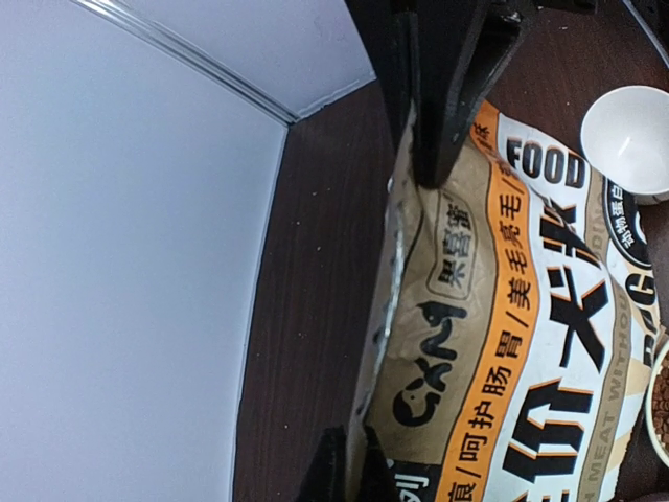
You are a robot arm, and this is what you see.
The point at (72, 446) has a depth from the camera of 14.8 inches.
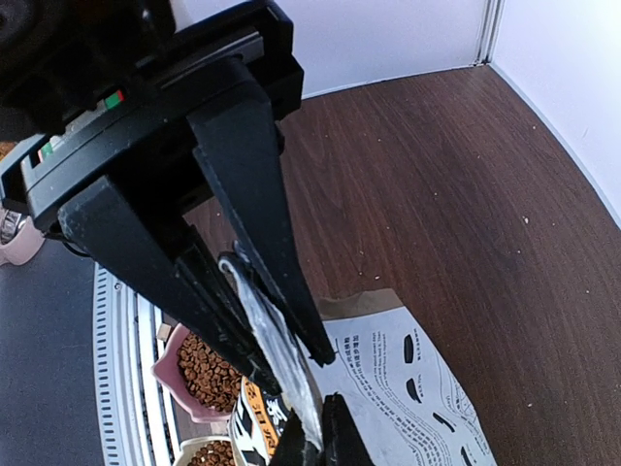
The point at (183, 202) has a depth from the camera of 4.7 inches.
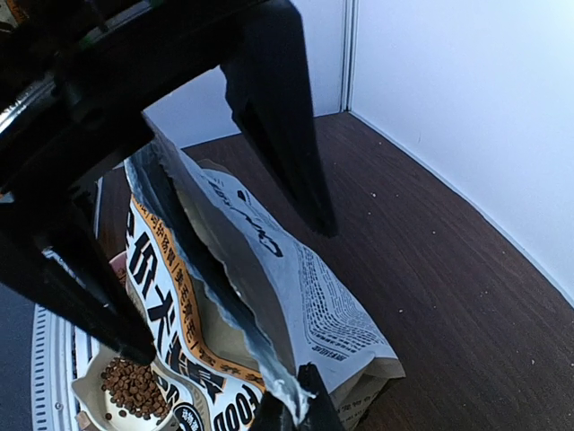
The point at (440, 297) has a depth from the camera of 15.9 inches.
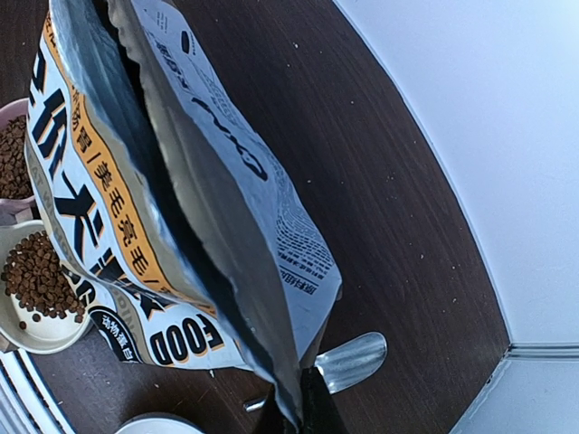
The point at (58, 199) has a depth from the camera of 5.0 inches.
